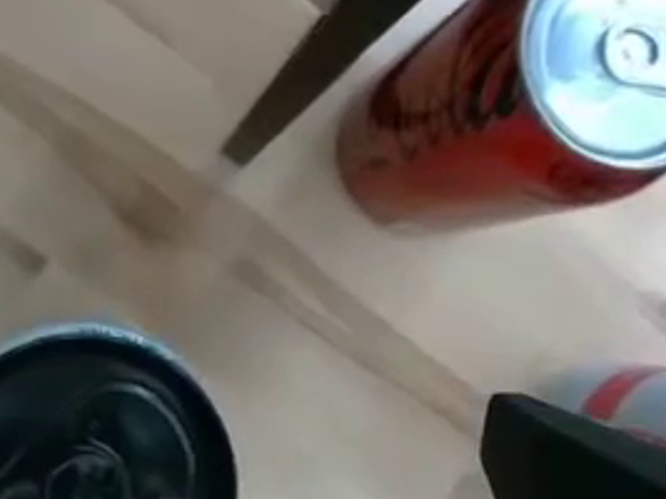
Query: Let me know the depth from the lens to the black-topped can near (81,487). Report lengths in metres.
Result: 0.131 metres from the camera.
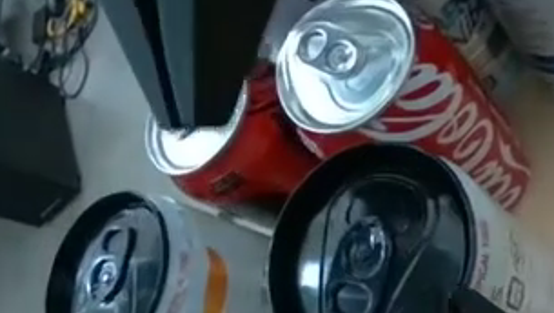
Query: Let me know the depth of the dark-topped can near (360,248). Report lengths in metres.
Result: 0.129 metres from the camera.
